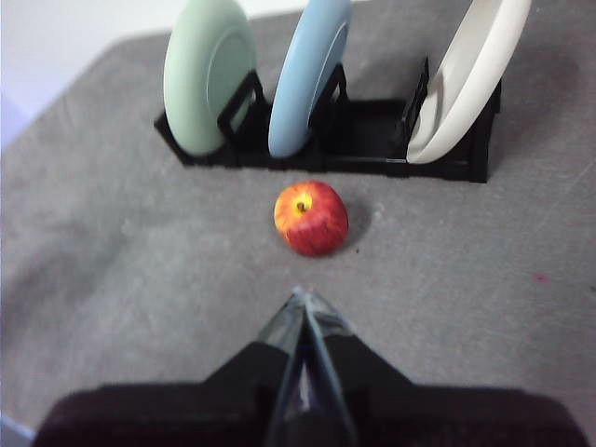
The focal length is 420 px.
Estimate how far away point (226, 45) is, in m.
0.472
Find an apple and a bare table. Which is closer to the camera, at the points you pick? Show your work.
Apple: pixel (312, 219), depth ≈ 38.6 cm
Bare table: pixel (122, 280), depth ≈ 49.4 cm
Comparison: 38.6 < 49.4
Closer: apple
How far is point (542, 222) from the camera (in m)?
0.379
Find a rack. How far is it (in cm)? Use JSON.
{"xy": [372, 140], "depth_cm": 50.4}
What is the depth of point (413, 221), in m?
0.422
